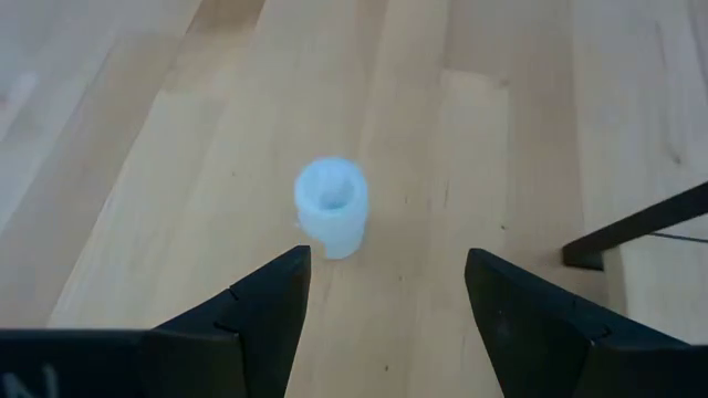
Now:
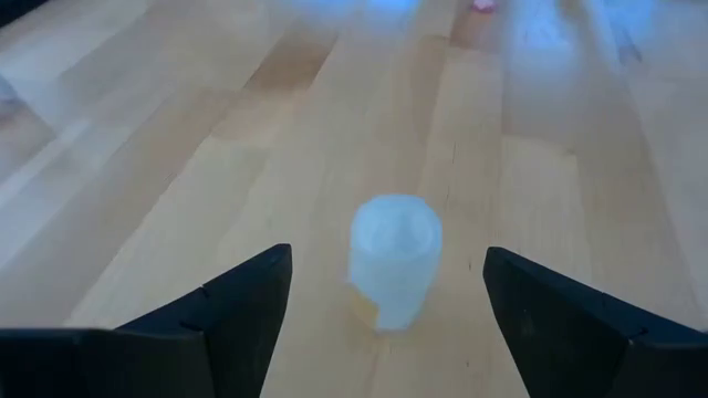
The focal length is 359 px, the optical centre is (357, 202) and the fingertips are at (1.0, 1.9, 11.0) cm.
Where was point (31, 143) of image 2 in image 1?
out of view
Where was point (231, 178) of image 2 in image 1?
[190, 133]
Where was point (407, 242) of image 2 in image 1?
[342, 200]
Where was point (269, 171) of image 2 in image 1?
[224, 123]
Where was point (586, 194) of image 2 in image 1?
[512, 125]
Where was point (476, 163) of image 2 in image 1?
[416, 100]
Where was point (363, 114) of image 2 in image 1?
[310, 54]
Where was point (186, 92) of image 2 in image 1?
[129, 40]
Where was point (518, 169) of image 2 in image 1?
[454, 104]
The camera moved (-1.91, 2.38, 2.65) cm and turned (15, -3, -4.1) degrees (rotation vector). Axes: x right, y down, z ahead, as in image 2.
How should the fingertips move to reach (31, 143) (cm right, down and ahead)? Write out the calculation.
Match in image 1: out of view, so can't triangulate
Estimated depth: about 23.0 cm
Right of the camera: about -21.2 cm
Down from the camera: about -3.9 cm
From the fingertips = (right, down, depth) - fingertips = (-21.2, -3.9, 23.0) - (1.0, 1.9, 11.0) = (-22.2, -5.8, 12.0) cm
Between the fingers? no
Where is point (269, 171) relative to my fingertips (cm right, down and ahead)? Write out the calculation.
Match in image 1: (224, 123)
Lens distortion: small
With the camera's turn undone = (224, 123) rotated by (-15, 3, 4.1) degrees = (251, 210)
Shift in y = 210 - 171 = 39 px
Pixels from centre = 210 - 202 = 8 px
Depth = (focal length * move down - pixels from centre * move ahead) / shift = (359 * 2.38 - 8 * 2.65) / 39 = (854.42 - 21.2) / 39 = 833.22 / 39 = 21.4 cm
Right of the camera = (x - centre x) * depth / focal length = (269 - 357) * 21.4 / 359 = -5.2 cm
Down from the camera = (y - centre y) * depth / focal length = (171 - 202) * 21.4 / 359 = -1.8 cm
From the fingertips = (right, down, depth) - fingertips = (-5.2, -1.8, 21.4) - (1.0, 1.9, 11.0) = (-6.2, -3.7, 10.4) cm
Between the fingers? no
